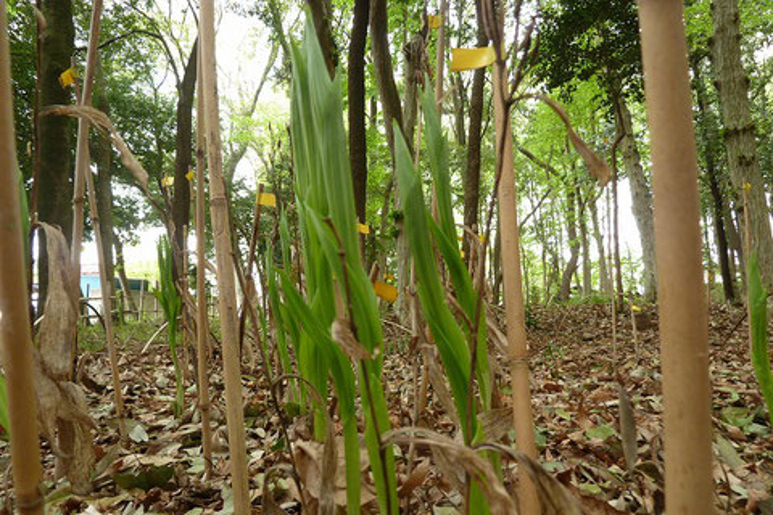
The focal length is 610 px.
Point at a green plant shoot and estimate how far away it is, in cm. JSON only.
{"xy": [169, 313], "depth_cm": 112.5}
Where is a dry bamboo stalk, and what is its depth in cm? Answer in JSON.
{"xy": [202, 300], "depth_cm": 79.0}
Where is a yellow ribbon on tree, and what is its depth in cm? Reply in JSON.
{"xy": [472, 58], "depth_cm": 49.1}
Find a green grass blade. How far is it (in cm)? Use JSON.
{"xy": [430, 284], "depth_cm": 50.1}
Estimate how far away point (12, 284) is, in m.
0.374
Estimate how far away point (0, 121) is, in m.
0.374
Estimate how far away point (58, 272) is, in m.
0.530
